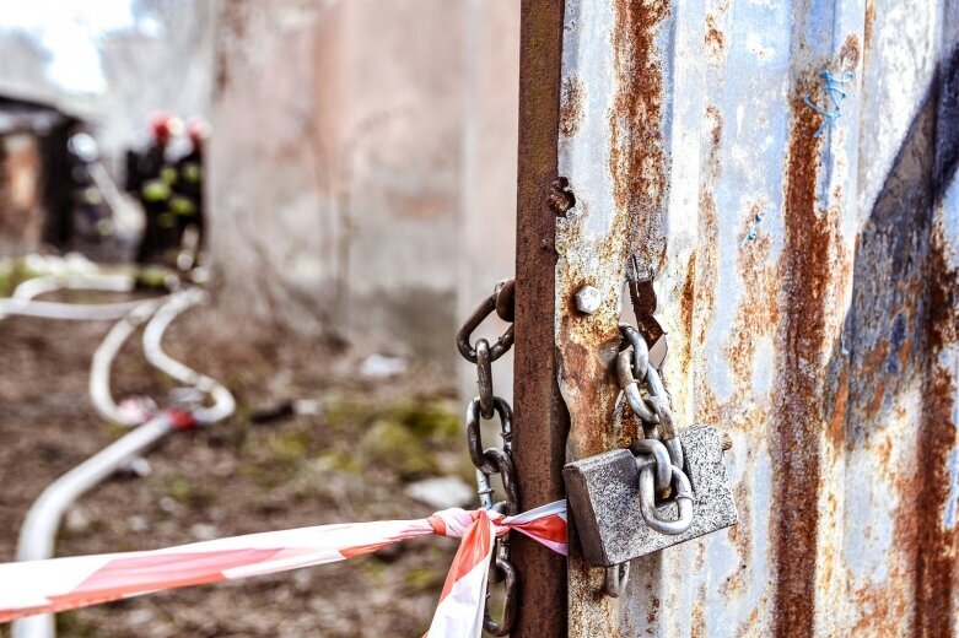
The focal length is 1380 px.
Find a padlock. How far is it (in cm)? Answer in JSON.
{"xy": [623, 504], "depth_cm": 74.2}
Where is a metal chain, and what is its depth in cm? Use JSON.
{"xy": [494, 454], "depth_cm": 76.7}
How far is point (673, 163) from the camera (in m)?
0.76
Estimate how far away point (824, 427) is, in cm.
81.2
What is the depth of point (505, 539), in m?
0.77
